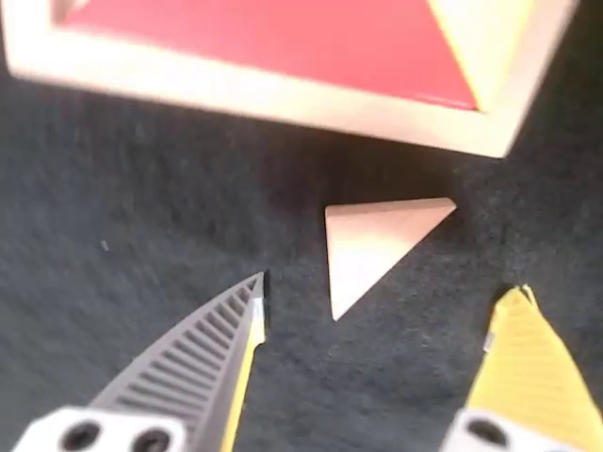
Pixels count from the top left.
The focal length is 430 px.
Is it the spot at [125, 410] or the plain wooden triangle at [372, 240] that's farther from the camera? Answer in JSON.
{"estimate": "plain wooden triangle at [372, 240]"}
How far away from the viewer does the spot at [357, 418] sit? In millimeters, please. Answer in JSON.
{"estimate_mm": 159}
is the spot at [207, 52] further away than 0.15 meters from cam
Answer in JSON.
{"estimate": false}
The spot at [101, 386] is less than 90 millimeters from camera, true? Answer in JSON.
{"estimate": false}
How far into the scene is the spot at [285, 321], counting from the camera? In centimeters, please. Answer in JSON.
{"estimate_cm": 14.0}
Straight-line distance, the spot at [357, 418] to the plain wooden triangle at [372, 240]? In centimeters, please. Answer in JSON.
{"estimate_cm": 7.6}
